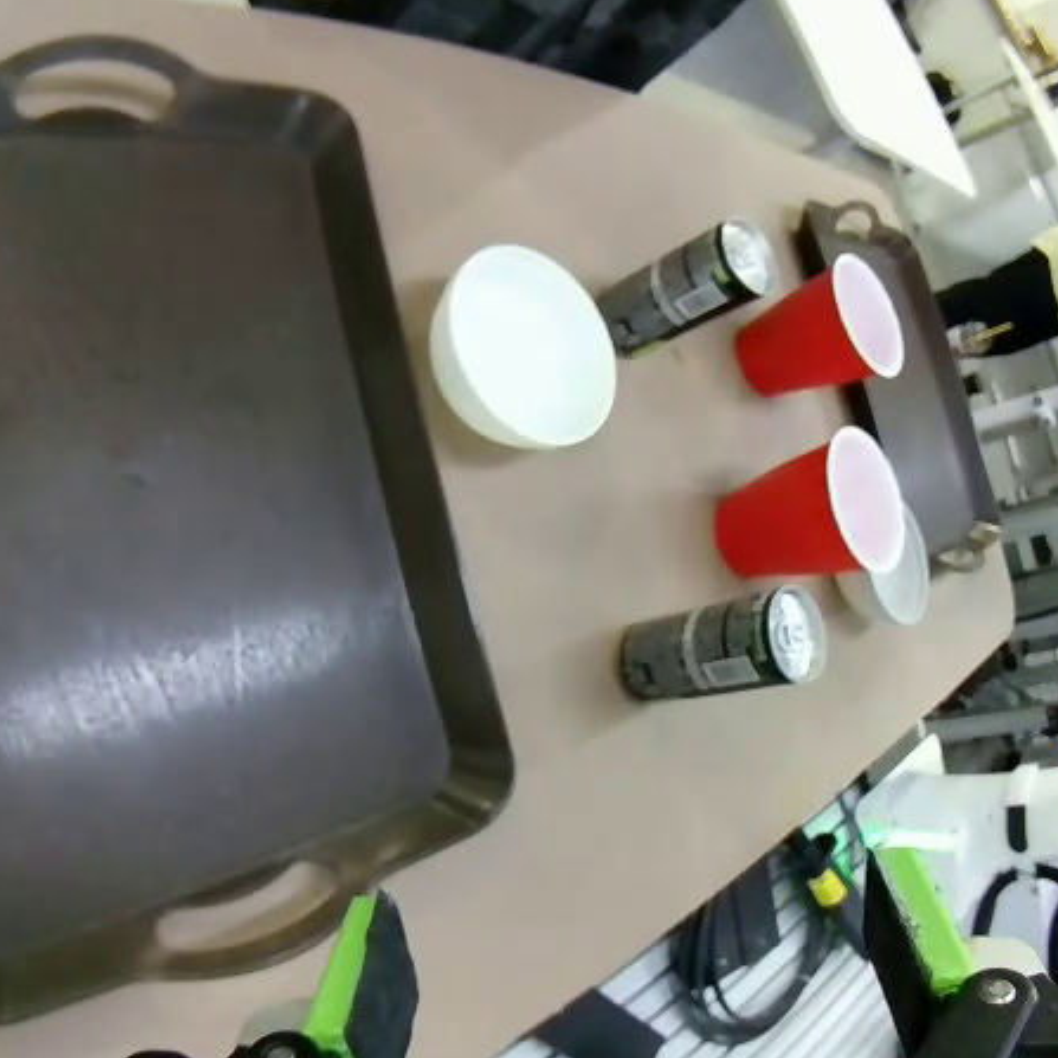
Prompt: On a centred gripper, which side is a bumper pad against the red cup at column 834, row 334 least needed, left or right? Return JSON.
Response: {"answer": "left"}

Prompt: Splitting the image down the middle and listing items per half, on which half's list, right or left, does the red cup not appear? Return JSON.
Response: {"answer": "left"}

